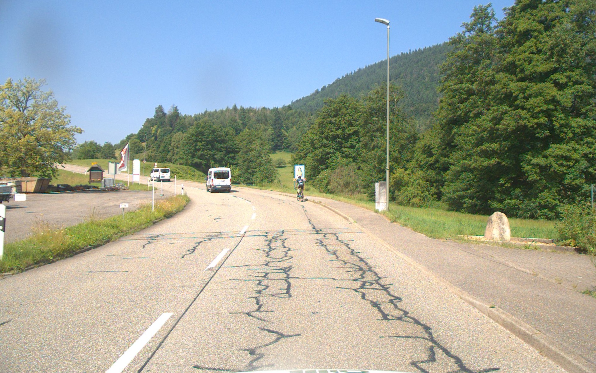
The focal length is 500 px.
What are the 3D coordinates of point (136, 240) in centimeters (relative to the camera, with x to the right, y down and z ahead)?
(-476, 155, 1434)

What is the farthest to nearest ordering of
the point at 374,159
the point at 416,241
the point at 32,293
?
the point at 374,159
the point at 416,241
the point at 32,293

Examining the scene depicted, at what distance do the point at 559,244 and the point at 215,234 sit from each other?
955 centimetres

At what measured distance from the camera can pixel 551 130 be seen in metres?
42.1

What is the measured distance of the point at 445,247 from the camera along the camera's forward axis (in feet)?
36.1

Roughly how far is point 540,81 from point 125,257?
38678 millimetres

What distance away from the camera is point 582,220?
1338 centimetres

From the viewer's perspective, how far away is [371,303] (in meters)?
6.11

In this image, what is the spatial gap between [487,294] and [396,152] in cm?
6561

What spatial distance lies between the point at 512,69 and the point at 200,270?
138 ft

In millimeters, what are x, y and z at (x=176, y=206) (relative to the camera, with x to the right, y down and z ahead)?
(-6592, 1151, 26150)

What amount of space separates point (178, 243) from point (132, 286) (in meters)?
5.67

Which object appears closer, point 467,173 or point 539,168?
point 539,168

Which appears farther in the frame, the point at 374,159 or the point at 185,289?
the point at 374,159

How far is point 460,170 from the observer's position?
171 feet

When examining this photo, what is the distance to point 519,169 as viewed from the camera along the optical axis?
1821 inches

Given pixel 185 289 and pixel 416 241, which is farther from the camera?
pixel 416 241

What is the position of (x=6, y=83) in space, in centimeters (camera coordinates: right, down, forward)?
(-2805, -901, 4750)

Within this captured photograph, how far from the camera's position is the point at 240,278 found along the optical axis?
7.86m

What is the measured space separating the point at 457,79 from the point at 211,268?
5214cm

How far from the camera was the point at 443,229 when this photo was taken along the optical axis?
1383 cm

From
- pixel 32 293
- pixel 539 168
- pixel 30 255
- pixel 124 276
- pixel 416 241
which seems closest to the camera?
pixel 32 293

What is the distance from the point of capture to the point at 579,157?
41.3 meters
